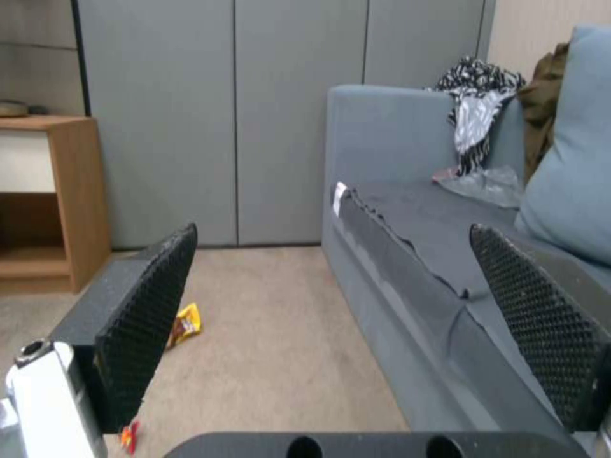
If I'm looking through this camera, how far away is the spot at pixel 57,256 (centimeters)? 107.1 cm
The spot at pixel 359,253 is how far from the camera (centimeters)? 86.6 cm
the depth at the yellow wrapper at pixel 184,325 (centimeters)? 86.9 cm
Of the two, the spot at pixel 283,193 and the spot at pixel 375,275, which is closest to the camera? the spot at pixel 375,275
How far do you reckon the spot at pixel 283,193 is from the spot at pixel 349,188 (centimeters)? 40.8 cm
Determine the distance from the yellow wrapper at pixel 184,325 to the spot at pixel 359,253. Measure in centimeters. 51.0 cm
